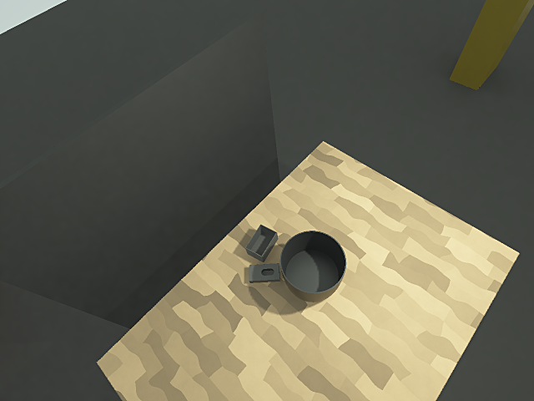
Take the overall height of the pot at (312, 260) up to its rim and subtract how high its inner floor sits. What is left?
13 cm.

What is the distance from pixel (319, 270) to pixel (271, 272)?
16 cm.

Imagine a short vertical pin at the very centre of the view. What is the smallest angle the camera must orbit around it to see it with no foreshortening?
58 deg.

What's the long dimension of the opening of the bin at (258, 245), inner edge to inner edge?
10 cm.

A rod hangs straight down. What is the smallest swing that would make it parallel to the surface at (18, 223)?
0 deg.

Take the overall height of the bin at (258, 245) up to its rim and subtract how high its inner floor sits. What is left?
5 cm.

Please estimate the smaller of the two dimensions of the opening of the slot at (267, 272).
2 cm.

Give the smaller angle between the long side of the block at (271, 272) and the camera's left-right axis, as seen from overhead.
2 deg.

